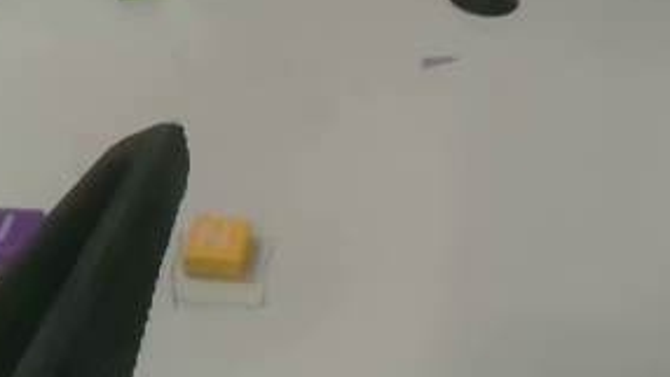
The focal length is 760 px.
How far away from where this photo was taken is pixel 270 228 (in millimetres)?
424

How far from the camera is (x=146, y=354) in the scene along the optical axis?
0.364 meters

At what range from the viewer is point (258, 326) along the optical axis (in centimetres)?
37.7

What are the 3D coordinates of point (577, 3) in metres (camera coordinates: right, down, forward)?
(0.202, -0.154, 0.615)

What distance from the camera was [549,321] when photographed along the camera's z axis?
38.2 centimetres

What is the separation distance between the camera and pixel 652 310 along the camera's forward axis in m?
0.388

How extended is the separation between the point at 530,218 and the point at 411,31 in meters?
0.201

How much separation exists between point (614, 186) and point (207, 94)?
26.7cm

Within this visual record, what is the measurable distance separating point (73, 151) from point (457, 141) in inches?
9.14

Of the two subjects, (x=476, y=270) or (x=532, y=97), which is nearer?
(x=476, y=270)

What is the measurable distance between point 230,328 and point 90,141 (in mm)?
165

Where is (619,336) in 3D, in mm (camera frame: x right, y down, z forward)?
(146, 75, 375)

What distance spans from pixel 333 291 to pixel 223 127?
145 millimetres

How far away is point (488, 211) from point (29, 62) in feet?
1.046

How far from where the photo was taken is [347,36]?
0.562m

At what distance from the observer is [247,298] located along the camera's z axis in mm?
389

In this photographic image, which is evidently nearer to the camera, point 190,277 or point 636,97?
point 190,277

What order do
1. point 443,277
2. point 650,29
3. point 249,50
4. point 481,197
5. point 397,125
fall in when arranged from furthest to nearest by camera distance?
point 650,29, point 249,50, point 397,125, point 481,197, point 443,277

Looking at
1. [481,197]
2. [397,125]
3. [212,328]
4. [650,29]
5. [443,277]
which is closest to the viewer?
[212,328]

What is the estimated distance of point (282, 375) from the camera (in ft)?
1.172

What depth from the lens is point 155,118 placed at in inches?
19.15

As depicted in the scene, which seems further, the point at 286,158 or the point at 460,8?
the point at 460,8

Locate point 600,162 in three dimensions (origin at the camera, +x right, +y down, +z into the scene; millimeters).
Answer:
(170, -16, 471)
